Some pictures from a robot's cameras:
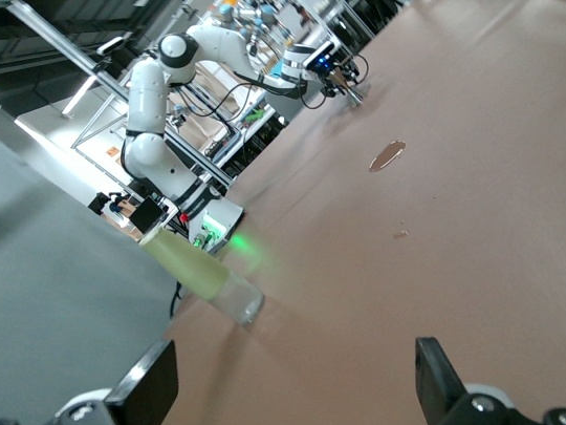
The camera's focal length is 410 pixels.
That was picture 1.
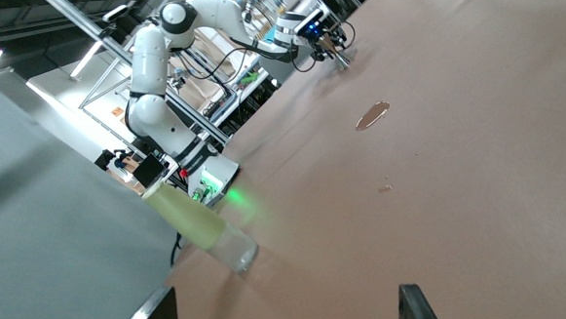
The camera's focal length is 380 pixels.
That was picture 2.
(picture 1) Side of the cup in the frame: left.
